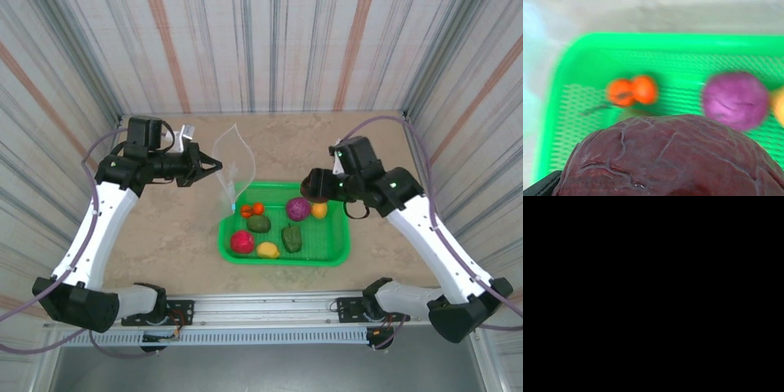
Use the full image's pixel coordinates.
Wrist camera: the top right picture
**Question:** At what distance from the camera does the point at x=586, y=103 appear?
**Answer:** 15.5 inches from the camera.

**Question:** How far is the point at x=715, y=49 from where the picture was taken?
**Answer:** 10.4 inches.

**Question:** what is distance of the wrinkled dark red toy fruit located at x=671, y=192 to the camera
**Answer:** Looks like 2.8 inches.

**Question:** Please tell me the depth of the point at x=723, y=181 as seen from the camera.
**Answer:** 2.9 inches or so.

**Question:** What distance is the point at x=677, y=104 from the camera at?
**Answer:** Looks like 14.6 inches.

